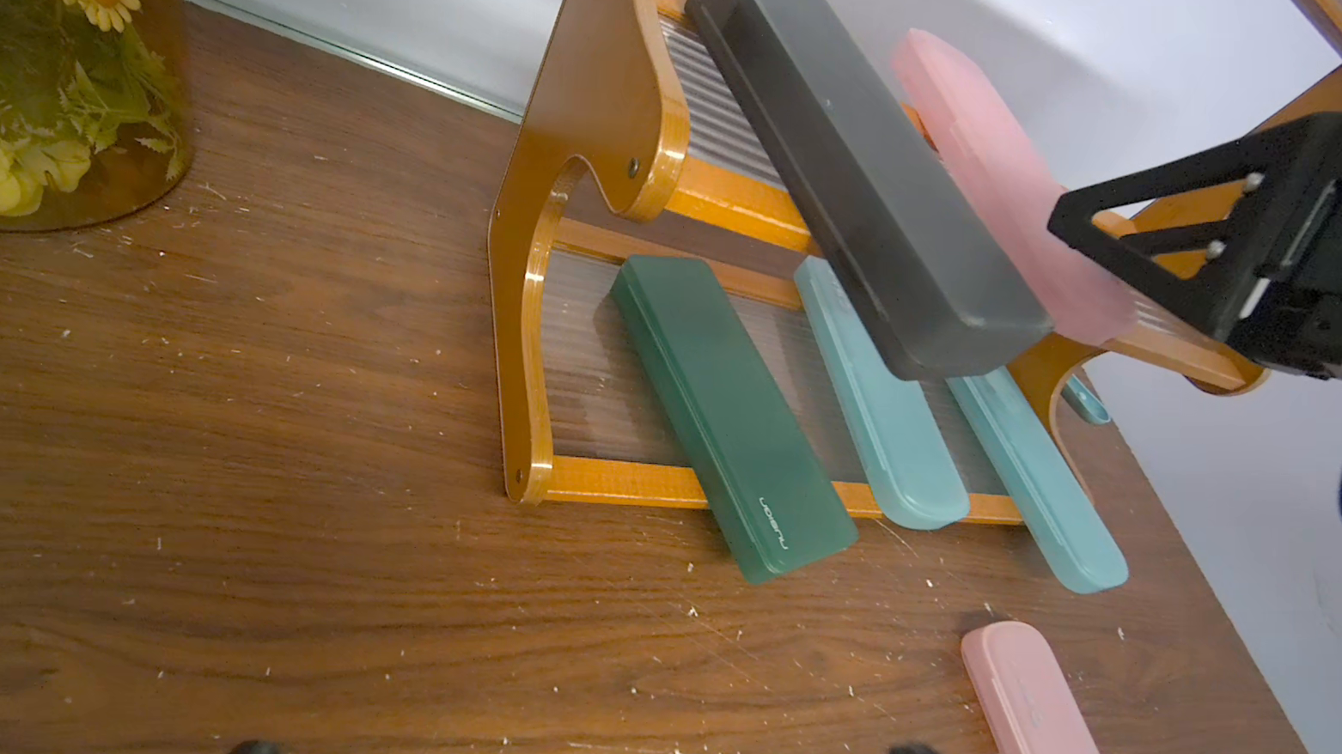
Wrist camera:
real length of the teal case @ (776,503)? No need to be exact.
19 cm

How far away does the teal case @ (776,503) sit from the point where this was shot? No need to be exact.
30 cm

